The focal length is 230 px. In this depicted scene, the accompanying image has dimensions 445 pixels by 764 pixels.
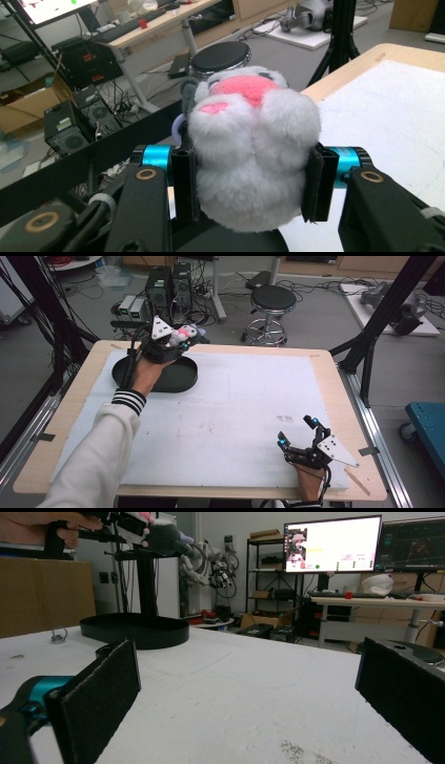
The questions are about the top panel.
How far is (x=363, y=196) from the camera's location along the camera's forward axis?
6.1 cm

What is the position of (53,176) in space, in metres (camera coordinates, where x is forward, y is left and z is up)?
(0.157, 0.118, -0.035)

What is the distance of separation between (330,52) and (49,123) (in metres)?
1.652

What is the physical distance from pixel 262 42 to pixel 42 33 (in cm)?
222.2

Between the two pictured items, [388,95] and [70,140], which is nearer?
[388,95]

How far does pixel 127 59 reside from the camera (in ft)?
5.257

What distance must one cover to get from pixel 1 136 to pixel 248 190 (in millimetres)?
2850

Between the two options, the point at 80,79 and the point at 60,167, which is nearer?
the point at 60,167

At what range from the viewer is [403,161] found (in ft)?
1.008

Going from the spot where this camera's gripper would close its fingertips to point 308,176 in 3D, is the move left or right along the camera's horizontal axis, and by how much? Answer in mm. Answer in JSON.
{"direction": "right", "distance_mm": 19}

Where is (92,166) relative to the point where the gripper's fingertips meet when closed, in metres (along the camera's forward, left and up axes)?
(0.051, 0.104, -0.022)

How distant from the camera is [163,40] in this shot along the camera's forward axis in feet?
5.642

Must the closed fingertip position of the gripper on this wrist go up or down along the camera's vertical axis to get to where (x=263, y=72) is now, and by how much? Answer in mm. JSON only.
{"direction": "up", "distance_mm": 34}

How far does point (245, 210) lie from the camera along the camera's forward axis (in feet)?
0.238

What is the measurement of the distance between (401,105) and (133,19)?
1420 mm

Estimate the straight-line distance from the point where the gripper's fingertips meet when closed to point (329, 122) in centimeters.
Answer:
32.9

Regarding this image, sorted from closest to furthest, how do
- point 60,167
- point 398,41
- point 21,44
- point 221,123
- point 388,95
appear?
point 221,123
point 60,167
point 388,95
point 398,41
point 21,44

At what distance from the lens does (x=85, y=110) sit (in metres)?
1.391

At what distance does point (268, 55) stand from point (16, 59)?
2.292 m

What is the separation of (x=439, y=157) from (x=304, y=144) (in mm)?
347

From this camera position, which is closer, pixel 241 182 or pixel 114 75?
pixel 241 182

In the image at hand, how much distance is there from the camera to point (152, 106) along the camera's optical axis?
1719 millimetres

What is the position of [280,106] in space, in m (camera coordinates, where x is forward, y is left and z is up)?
(0.075, -0.019, 0.006)

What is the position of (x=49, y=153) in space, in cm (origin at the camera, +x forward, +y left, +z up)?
(167.6, 128.2, -20.7)

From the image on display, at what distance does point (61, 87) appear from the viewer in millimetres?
2091

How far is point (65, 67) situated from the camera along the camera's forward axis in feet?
7.210

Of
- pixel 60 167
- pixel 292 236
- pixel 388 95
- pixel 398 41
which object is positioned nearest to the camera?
pixel 60 167
